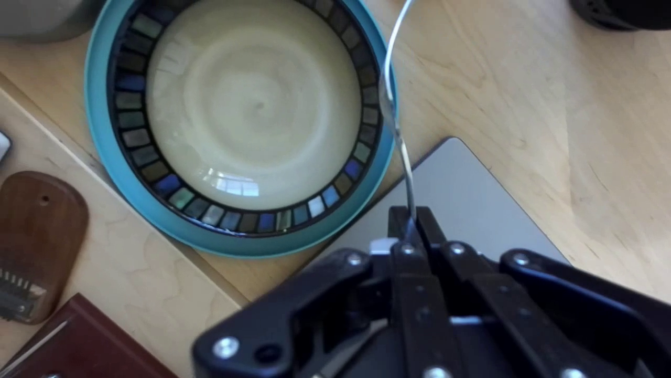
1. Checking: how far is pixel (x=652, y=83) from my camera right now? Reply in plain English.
I'd estimate 12.8 inches.
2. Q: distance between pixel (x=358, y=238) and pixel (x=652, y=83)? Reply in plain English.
About 11.1 inches apart.
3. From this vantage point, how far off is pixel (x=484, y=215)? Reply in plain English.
It's roughly 13.4 inches from the lens.
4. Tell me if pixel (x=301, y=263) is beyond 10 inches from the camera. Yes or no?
yes
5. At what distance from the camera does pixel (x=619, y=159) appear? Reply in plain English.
13.4 inches.
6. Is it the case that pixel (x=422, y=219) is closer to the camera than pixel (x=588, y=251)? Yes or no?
yes
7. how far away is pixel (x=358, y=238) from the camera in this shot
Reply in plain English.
That's 13.7 inches.
